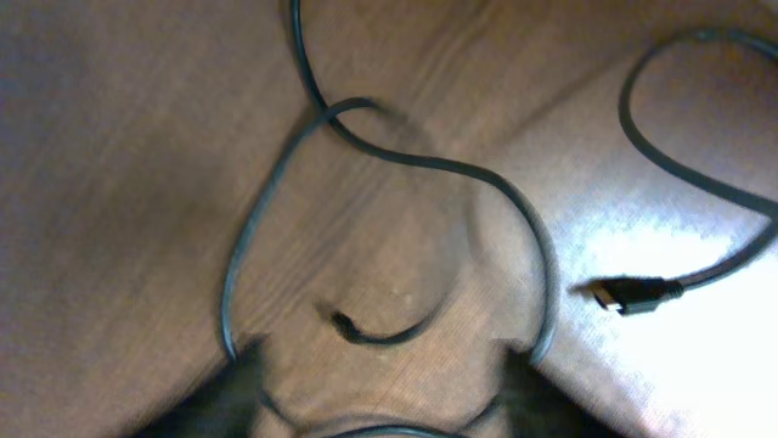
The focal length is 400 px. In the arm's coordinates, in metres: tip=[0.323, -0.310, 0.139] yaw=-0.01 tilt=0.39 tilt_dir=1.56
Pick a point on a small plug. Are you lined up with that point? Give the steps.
Small plug: pixel (627, 296)
Going straight down, the gripper lands at: (387, 264)
Offset right in the image ≈ 0.143 m
Offset up in the image ≈ -0.018 m
Image right, in the arm's axes = (cos(yaw), sin(yaw)) = (cos(-0.01), sin(-0.01)) = (1.000, -0.010)
Image up, in the arm's axes = (-sin(yaw), cos(yaw)) = (0.010, 1.000)
Move = offset right × image right + offset up × image up = 0.143 × (1.000, -0.010) + (-0.018) × (0.010, 1.000) = (0.143, -0.019) m
New position = tip + move = (0.323, -0.310) + (0.143, -0.019) = (0.466, -0.329) m
Length of the move = √(0.143² + (-0.019)²) = 0.144 m
Lined up (within 0.02 m)? 0.144 ≥ 0.02, so no
